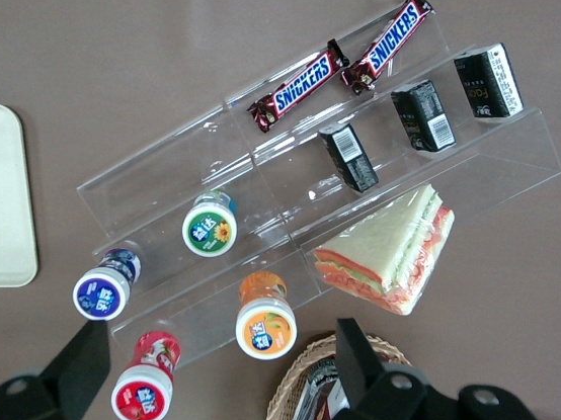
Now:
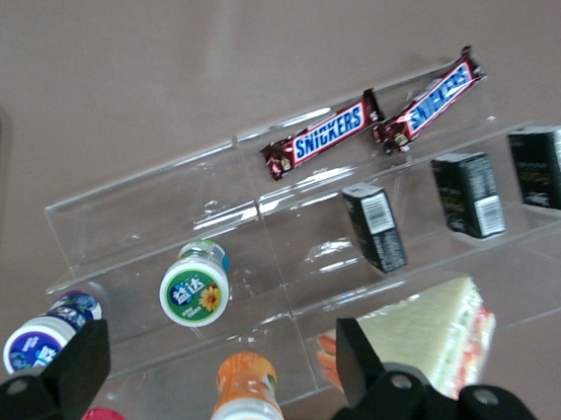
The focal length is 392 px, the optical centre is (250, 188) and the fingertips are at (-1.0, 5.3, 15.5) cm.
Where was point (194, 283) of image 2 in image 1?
[208, 222]
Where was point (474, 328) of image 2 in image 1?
[433, 222]
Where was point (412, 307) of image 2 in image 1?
[382, 214]
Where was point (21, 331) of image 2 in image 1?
[83, 280]
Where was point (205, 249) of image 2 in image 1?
[213, 197]
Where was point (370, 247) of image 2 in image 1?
[346, 173]
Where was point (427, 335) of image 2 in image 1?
[393, 231]
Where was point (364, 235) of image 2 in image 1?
[340, 164]
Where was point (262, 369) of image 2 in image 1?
[273, 281]
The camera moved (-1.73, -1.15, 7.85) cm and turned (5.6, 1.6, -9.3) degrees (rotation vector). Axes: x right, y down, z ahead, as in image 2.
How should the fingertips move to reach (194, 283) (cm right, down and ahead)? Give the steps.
Match in image 1: (208, 222)
Lens distortion: small
Corrected for the turn = (208, 222) rotated by (-5.6, -1.6, 9.3) degrees = (188, 253)
Disparity in y = 253 − 283 = -30 px
Pixels from centre = 253 − 188 = 65 px
Depth = (focal length × move down − pixels from centre × move ahead) ÷ disparity = (392 × (-1.15) − 65 × 7.85) ÷ (-30) = (-450.8 − 510.25) ÷ (-30) = -961.05 ÷ (-30) = 32.0 cm
Right of the camera = (x − centre x) × depth ÷ focal length = (194 − 250) × 32.0 ÷ 392 = -4.6 cm
Down from the camera = (y − centre y) × depth ÷ focal length = (283 − 188) × 32.0 ÷ 392 = 7.8 cm
Offset = (right, down, depth) − fingertips = (-4.6, 7.8, 32.0) − (-1.0, 5.3, 15.5) = (-3.6, 2.5, 16.5) cm
Would closing now pinch that exact spot? no
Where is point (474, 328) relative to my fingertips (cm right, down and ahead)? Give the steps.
Match in image 1: (433, 222)
Lens distortion: small
Corrected for the turn = (433, 222) rotated by (-5.6, -1.6, 9.3) degrees = (412, 289)
Disparity in x = 412 − 474 = -62 px
Pixels from centre = 412 − 250 = 162 px
Depth = (focal length × move right − pixels from centre × move ahead) ÷ disparity = (392 × (-1.73) − 162 × 7.85) ÷ (-62) = (-678.16 − 1271.7) ÷ (-62) = -1949.86 ÷ (-62) = 31.4 cm
Right of the camera ≈ 18.1 cm
Down from the camera ≈ 11.4 cm
Offset = (right, down, depth) − fingertips = (18.1, 11.4, 31.4) − (-1.0, 5.3, 15.5) = (19.1, 6.1, 15.9) cm
Would closing now pinch that exact spot? no
